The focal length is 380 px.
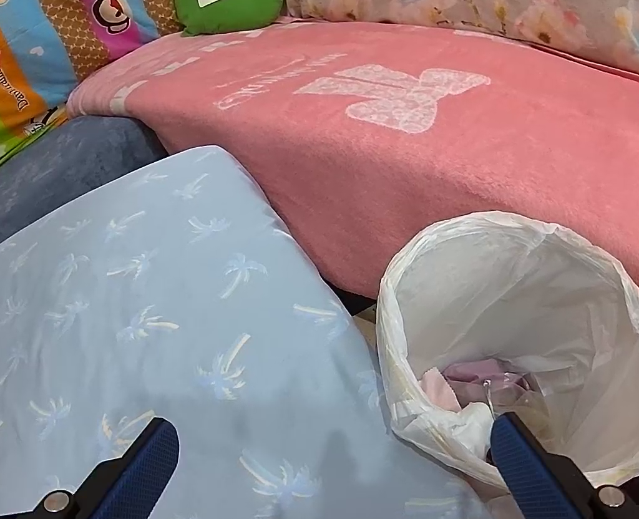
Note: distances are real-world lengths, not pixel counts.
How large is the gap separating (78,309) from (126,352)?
0.304 ft

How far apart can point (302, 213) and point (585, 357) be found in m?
0.393

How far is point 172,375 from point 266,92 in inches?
16.89

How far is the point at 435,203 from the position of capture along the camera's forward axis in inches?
14.89

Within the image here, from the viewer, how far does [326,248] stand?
1.712ft

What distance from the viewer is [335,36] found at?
79.0 centimetres

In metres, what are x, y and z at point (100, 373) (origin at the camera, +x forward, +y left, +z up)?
(0.264, 0.179, -0.086)

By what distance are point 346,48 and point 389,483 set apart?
0.759 metres

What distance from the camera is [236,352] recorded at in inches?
10.52

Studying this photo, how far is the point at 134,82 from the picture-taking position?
0.748 m

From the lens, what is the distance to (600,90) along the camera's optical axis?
0.511 metres

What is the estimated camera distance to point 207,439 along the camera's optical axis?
0.220m

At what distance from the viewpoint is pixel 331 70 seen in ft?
1.939

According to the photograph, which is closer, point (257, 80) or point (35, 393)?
point (35, 393)

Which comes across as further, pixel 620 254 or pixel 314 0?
pixel 314 0

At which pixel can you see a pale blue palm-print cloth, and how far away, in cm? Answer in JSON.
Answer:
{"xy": [90, 349], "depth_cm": 28.1}

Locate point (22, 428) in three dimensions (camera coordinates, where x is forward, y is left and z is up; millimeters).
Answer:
(227, 254, -131)

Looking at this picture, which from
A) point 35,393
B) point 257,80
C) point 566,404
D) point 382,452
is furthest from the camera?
point 257,80
